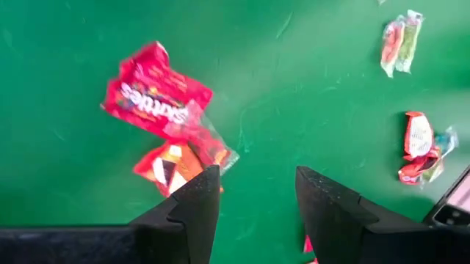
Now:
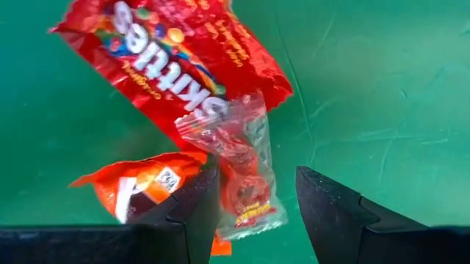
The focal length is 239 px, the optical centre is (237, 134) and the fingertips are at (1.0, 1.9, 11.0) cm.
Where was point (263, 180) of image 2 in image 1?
[216, 140]
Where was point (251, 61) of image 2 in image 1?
[189, 87]
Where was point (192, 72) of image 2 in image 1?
[165, 101]
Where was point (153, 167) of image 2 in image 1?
[167, 149]
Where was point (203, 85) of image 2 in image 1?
[172, 105]
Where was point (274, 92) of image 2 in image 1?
[204, 95]
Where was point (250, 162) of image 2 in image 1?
[205, 133]
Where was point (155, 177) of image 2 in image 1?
[169, 152]
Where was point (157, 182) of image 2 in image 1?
[172, 154]
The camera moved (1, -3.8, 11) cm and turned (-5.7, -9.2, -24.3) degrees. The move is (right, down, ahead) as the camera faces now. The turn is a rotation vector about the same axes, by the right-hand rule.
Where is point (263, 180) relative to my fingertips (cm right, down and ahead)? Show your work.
In image 1: (216, 140)
Lens distortion: small
With the camera's turn undone = (216, 140) rotated by (5.7, 9.2, 24.3) degrees = (258, 116)
Parallax in y = 116 - 180 = -64 px
Pixels from centre = 116 - 134 = -18 px
Depth = (focal length * move down - pixels from centre * move ahead) / parallax = (239 * (-3.8) - (-18) * 11) / (-64) = (-908.2 - (-198)) / (-64) = -710.2 / (-64) = 11.1 cm
Right of the camera = (x - centre x) * depth / focal length = (263 - 237) * 11.1 / 239 = 1.2 cm
Down from the camera = (y - centre y) * depth / focal length = (180 - 134) * 11.1 / 239 = 2.1 cm
Offset = (right, down, depth) - fingertips = (1.2, 2.1, 11.1) - (1.0, 1.9, 11.0) = (0.2, 0.2, 0.1) cm
Between the fingers? yes
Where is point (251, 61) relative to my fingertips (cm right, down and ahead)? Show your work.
In image 1: (189, 87)
Lens distortion: small
With the camera's turn undone = (189, 87) rotated by (5.7, 9.2, 24.3) degrees = (255, 55)
Parallax in y = 55 - 61 = -6 px, too small to triangulate
Depth ≈ 9.4 cm
Right of the camera = (x - centre x) * depth / focal length = (251 - 237) * 9.4 / 239 = 0.6 cm
Down from the camera = (y - centre y) * depth / focal length = (61 - 134) * 9.4 / 239 = -2.9 cm
Offset = (right, down, depth) - fingertips = (0.6, -2.9, 9.4) - (1.0, 1.9, 11.0) = (-0.4, -4.8, -1.6) cm
Between the fingers? no
